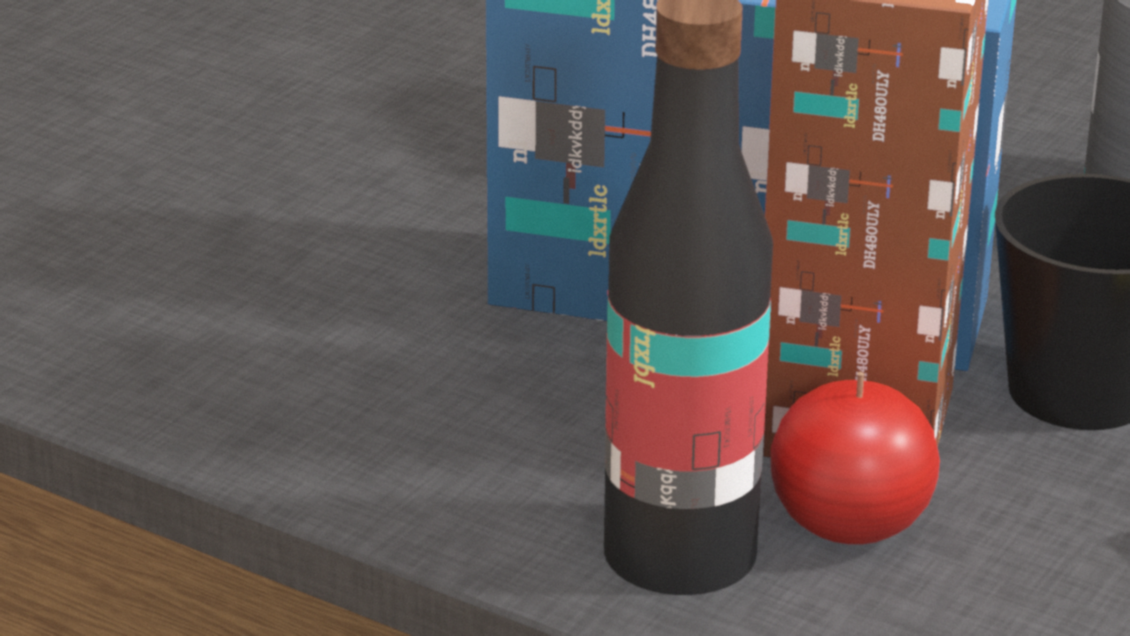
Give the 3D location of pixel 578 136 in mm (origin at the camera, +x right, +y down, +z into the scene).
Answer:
(6, -78, 1205)

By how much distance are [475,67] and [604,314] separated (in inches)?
10.58

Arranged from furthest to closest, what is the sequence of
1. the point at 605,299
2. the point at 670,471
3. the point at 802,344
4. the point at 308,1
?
the point at 308,1, the point at 605,299, the point at 802,344, the point at 670,471

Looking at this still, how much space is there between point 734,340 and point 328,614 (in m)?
1.288

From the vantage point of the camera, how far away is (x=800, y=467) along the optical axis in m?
1.075

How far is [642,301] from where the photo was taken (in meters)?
1.013

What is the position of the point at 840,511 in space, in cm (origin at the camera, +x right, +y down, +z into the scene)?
(10.5, 7.4, 107.1)

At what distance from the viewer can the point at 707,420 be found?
1033mm

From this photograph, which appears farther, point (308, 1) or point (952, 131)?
point (308, 1)

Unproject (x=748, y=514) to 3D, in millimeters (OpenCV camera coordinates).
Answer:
(70, 75, 1068)

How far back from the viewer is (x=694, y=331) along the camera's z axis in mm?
1013

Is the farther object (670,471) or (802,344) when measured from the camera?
(802,344)

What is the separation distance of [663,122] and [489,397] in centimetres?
23.5

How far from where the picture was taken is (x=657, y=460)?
1.043 m

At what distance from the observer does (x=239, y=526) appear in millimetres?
1123

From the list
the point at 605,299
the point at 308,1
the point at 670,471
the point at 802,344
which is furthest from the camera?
the point at 308,1

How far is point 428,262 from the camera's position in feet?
4.242

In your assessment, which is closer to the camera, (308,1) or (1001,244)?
(1001,244)

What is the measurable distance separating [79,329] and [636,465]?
0.309 m

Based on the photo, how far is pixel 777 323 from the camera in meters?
1.121

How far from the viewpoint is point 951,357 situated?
3.835ft

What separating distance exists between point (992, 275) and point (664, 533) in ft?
0.970
